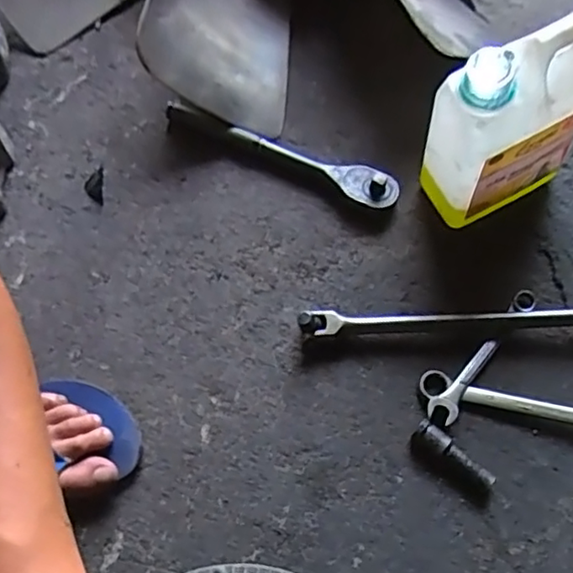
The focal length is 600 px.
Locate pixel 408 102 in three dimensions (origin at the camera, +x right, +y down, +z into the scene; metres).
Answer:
(0.120, -0.167, 0.626)

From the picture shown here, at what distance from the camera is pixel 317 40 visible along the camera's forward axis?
702 mm

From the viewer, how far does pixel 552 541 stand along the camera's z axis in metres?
0.471

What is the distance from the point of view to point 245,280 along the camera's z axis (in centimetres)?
59.0

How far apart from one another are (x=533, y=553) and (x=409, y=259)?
29.6 centimetres

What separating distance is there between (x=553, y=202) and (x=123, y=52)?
46.7 centimetres

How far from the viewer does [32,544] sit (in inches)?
11.36

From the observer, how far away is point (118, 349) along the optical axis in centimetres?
55.4

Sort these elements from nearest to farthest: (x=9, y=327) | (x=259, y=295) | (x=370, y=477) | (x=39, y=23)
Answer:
(x=9, y=327) < (x=370, y=477) < (x=259, y=295) < (x=39, y=23)

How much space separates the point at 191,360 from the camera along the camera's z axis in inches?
21.72

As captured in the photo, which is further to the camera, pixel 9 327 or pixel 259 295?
pixel 259 295

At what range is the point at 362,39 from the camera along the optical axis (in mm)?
667

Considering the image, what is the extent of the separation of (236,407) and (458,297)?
0.752ft

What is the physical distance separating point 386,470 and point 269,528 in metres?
0.114

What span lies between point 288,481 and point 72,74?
0.473 meters

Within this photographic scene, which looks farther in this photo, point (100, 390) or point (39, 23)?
point (39, 23)

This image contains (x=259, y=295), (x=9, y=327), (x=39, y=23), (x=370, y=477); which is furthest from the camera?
(x=39, y=23)

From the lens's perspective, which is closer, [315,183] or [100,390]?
[100,390]

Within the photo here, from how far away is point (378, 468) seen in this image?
502 mm

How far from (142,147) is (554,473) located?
1.658 feet

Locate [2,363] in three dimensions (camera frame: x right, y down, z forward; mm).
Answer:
(-151, 45, 331)

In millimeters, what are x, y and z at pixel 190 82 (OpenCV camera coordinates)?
(-87, -178, 622)

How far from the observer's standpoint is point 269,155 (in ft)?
2.121
